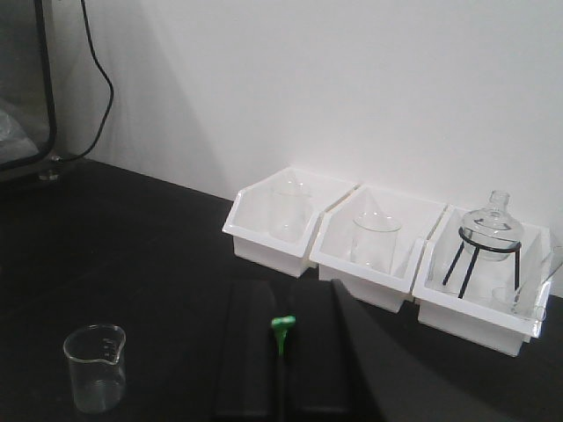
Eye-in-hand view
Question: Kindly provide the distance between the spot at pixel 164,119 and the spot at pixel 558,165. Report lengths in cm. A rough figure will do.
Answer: 79 centimeters.

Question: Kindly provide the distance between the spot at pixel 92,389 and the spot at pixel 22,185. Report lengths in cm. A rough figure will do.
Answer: 69 centimeters.

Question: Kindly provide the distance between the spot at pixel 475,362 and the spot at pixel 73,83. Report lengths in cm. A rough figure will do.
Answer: 108 centimeters.

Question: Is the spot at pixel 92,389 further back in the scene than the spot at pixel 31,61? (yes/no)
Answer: No.

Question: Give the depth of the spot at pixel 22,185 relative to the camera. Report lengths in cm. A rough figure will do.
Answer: 98 centimeters.

